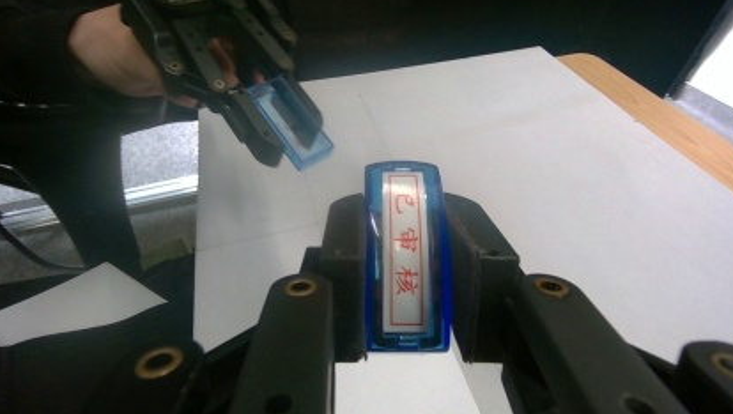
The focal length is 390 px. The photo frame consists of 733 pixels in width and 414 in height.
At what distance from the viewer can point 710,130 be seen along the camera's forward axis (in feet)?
1.515

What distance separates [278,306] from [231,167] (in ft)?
1.202

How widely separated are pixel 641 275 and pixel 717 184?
0.523 feet

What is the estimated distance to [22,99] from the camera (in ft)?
0.917

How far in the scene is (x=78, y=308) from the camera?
326 millimetres

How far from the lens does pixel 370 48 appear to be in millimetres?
1152

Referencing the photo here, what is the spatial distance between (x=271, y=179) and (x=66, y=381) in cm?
22.4

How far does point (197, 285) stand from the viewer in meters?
0.309

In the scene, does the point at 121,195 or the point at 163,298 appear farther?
the point at 121,195

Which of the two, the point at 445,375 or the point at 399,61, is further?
the point at 399,61

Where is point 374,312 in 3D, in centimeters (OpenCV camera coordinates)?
(0.2, 2.3, 8.3)

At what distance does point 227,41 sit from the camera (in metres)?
0.234

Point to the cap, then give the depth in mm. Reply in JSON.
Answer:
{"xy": [301, 130], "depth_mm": 218}

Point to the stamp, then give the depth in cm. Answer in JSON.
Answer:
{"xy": [408, 259], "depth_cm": 8.5}

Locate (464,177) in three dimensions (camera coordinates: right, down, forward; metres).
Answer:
(0.099, -0.029, 0.386)

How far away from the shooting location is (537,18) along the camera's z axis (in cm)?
113.0

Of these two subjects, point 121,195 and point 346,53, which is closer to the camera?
point 121,195

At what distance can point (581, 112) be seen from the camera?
45.6 centimetres

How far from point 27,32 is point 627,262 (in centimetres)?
46.7
